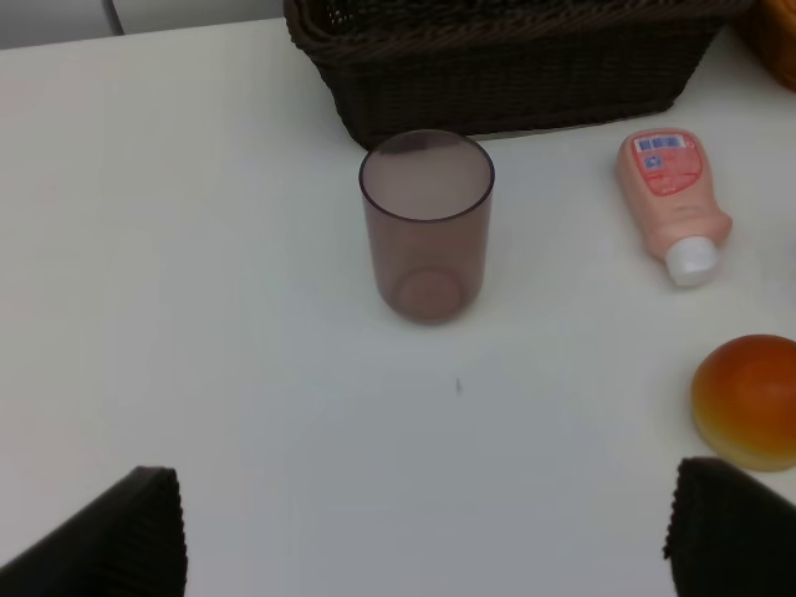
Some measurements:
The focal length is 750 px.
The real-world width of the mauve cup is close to 63 mm.
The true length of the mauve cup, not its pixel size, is 107 mm.
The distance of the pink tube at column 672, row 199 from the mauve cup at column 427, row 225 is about 171 mm.
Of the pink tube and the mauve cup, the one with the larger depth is the pink tube.
